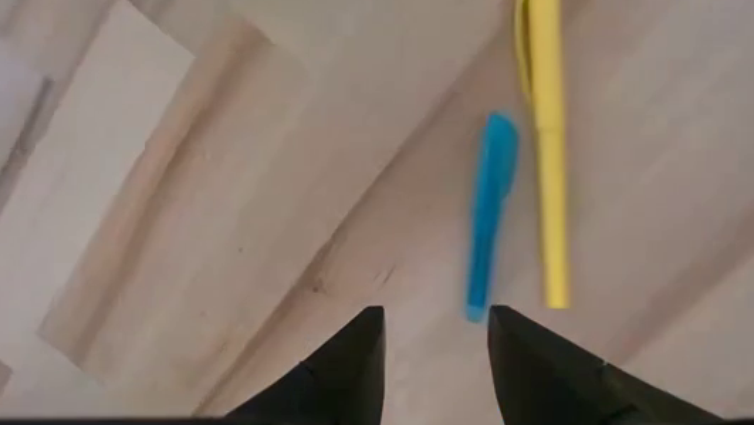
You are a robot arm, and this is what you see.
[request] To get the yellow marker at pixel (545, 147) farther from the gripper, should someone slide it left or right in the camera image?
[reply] Right.
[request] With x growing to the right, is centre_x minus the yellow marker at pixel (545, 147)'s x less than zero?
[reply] Yes.
